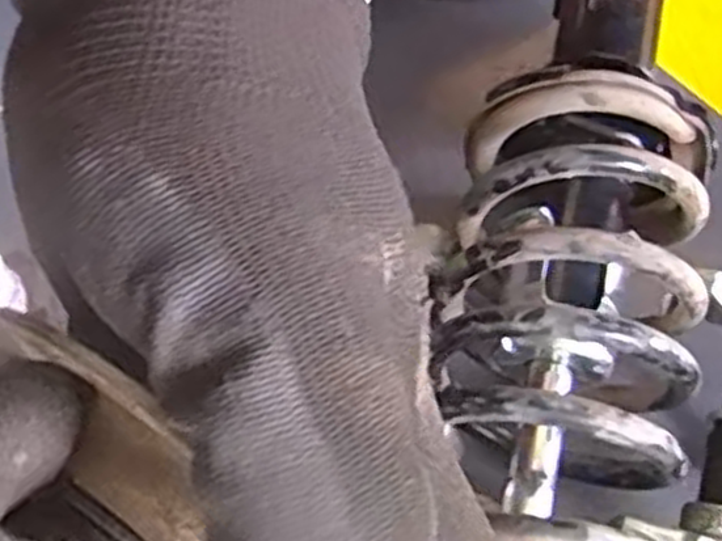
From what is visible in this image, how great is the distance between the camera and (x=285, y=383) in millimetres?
115

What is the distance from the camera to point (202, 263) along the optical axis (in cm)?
12.0

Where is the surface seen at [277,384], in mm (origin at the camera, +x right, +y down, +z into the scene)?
(-9, 13, 115)

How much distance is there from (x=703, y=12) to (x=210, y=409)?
1.961ft

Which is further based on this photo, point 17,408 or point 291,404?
point 17,408

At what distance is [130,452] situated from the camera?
157 mm

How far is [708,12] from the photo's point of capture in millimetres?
628

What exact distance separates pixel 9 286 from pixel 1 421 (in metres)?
0.311

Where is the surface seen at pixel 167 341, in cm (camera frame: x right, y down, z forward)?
(-2.3, 0.8, 12.1)

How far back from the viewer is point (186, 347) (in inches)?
4.73

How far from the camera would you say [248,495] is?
112 mm

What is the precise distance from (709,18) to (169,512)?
57.5 centimetres

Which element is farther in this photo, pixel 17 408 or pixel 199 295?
pixel 17 408

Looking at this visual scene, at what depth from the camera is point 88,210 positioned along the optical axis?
12.8cm

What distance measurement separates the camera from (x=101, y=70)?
13.4 centimetres

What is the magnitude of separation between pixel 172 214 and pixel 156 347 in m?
0.016

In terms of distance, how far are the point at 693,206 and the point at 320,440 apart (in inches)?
14.83

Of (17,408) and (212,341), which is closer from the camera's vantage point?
(212,341)

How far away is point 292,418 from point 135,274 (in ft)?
0.088

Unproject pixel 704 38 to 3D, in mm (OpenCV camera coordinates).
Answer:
(223, -151, 616)

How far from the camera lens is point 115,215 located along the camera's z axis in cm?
12.4
